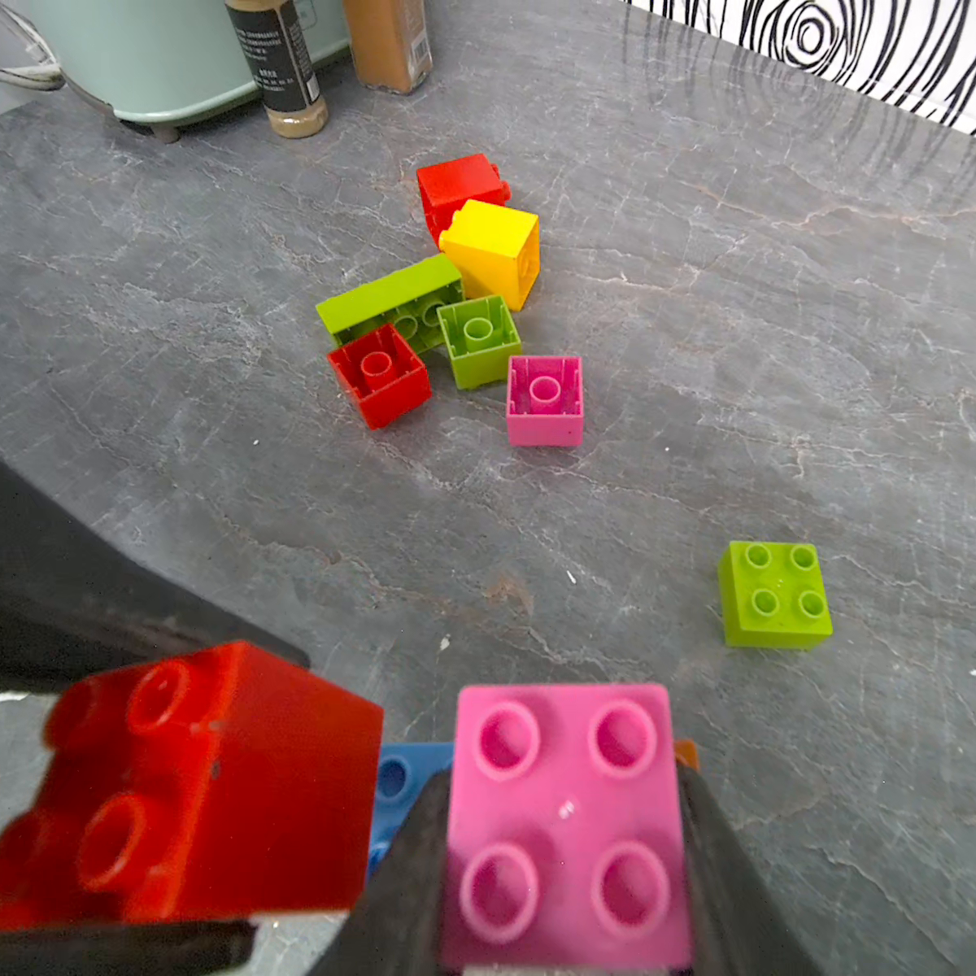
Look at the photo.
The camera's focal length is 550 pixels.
Query: As seen in the frame, should the lime brick seen at (x=476, y=323) be carried up or down to reach the green brick seen at (x=769, y=574)?
Options: down | up
Result: down
Query: Should the lime brick seen at (x=476, y=323) go down or up in the frame in order to reach the pink brick seen at (x=563, y=831)?
Options: up | down
Result: down
Query: Which is true of the pink brick seen at (x=563, y=831) compared with the green brick seen at (x=769, y=574): it is farther from the camera, or it is closer to the camera?
Options: closer | farther
Result: closer
